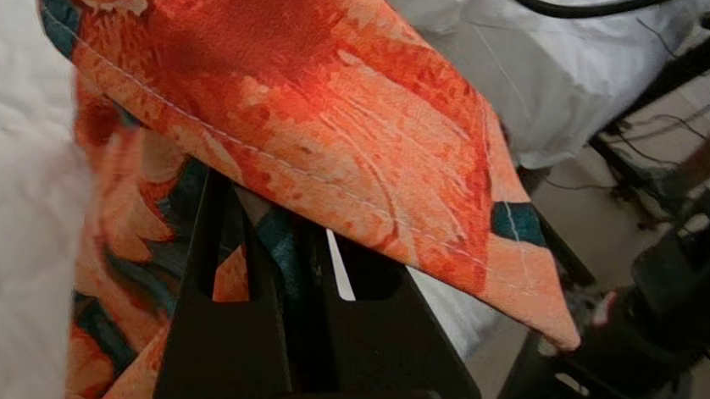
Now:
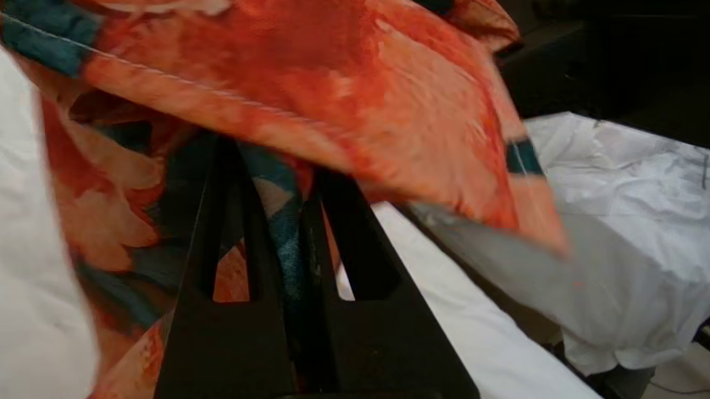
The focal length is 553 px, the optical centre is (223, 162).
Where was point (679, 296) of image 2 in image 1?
[583, 107]
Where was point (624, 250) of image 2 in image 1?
[545, 64]
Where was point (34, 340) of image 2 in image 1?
out of view
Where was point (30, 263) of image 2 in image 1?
out of view
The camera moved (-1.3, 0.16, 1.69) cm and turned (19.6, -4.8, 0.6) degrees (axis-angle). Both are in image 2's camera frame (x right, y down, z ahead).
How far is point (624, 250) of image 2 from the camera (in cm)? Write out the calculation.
Match in image 1: (545, 64)
Lens distortion: small
Without the rotation = (545, 64) rotated by (-19.6, 4.8, -0.6) degrees = (609, 251)
Parallax in x = 609 - 624 = -15 px
Pixels from centre = 609 - 223 = 386 px
Depth = (focal length · move right - pixels from centre · move ahead) / parallax = (553 · (-1.3) - 386 · 1.69) / (-15) = (-718.9 - 652.34) / (-15) = -1371.24 / (-15) = 91.4 cm
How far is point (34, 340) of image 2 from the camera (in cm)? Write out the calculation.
Match in image 1: out of view, so can't triangulate
Depth by eye ≈ 46.4 cm
